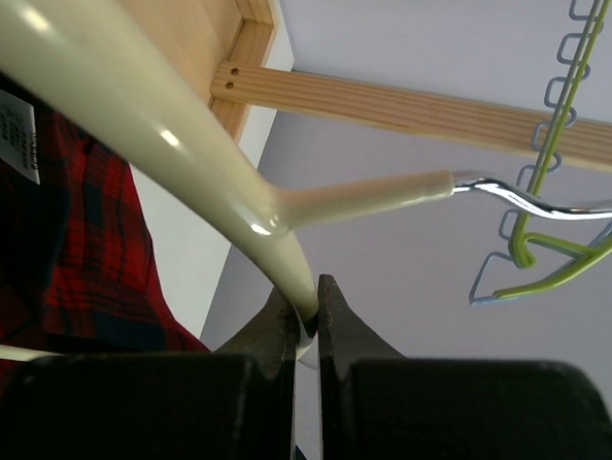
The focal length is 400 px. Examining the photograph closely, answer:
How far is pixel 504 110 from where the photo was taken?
17.71 inches

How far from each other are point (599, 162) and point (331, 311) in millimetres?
433

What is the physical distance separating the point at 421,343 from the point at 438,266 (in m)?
0.139

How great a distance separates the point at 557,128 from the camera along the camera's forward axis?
1.080 feet

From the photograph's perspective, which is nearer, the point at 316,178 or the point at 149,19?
the point at 149,19

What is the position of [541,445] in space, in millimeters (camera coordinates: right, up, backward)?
(18, -17, -30)

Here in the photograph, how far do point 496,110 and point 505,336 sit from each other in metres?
0.405

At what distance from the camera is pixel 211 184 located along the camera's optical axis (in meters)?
0.069

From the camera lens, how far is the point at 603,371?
2.089ft

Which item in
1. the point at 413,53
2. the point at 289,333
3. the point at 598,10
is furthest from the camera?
the point at 413,53

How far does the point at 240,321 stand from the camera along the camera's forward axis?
0.733 metres

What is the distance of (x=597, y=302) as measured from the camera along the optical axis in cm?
66.5

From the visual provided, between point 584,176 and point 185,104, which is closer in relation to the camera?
point 185,104

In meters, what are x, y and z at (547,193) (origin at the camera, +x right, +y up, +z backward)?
(0.443, 0.067, -0.724)

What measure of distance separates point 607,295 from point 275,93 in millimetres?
638

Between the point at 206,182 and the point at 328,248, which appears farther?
the point at 328,248

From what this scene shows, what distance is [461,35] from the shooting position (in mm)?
638

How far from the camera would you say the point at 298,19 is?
70.3 cm

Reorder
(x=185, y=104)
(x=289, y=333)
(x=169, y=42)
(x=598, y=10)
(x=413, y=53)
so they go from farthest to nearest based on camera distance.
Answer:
1. (x=413, y=53)
2. (x=169, y=42)
3. (x=598, y=10)
4. (x=289, y=333)
5. (x=185, y=104)

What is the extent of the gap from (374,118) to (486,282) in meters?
0.397

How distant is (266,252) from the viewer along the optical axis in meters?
0.087

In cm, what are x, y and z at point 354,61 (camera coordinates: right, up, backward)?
(9.4, 32.3, -77.2)

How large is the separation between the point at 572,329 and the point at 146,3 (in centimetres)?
75.7
